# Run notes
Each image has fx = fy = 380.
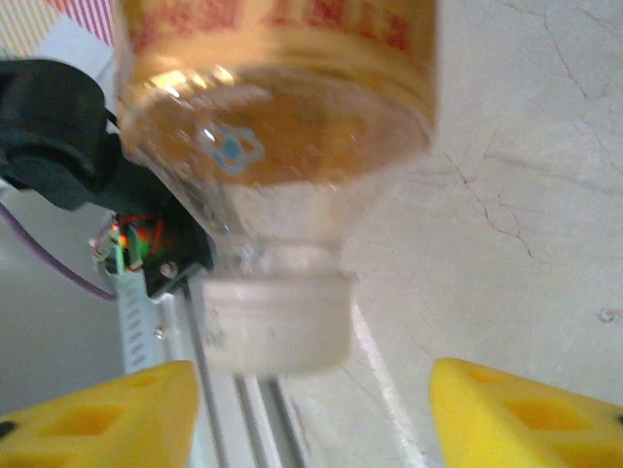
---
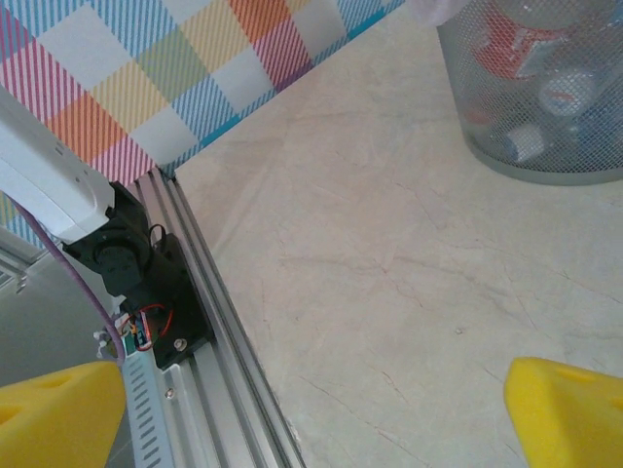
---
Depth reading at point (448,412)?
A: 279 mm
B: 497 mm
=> A
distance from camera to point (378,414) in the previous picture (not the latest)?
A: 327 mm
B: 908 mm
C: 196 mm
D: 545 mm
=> C
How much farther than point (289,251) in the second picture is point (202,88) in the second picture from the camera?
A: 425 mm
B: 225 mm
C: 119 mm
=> B
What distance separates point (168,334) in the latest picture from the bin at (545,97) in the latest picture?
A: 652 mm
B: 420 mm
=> B
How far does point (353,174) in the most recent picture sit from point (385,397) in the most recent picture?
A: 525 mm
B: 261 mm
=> B
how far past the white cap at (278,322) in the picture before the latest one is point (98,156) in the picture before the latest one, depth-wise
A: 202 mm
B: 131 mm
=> A
